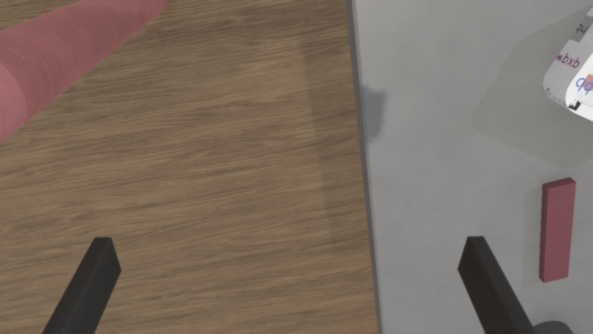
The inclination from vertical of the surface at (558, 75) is 0°.
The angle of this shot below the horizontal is 61°.
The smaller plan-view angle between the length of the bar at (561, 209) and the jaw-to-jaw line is 75°.
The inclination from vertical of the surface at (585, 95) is 90°.
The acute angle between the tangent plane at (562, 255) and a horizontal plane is 0°.
